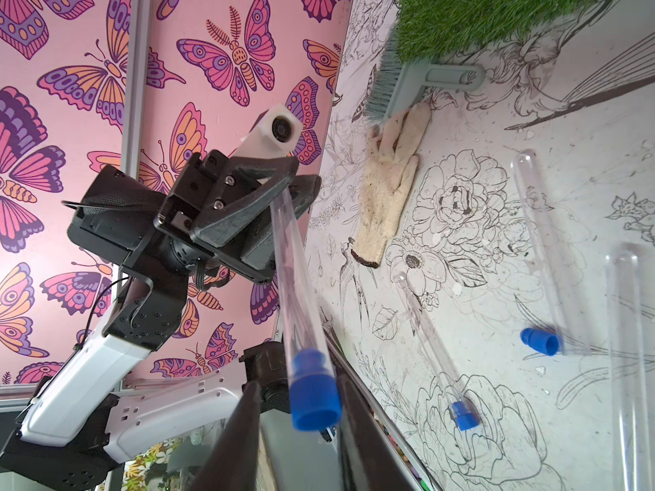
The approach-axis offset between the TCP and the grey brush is 0.357 m.
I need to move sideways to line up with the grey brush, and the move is 0.150 m right.
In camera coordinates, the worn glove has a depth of 0.380 m.
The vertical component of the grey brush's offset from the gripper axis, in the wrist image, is 0.102 m up.
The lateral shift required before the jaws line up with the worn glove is 0.121 m right.
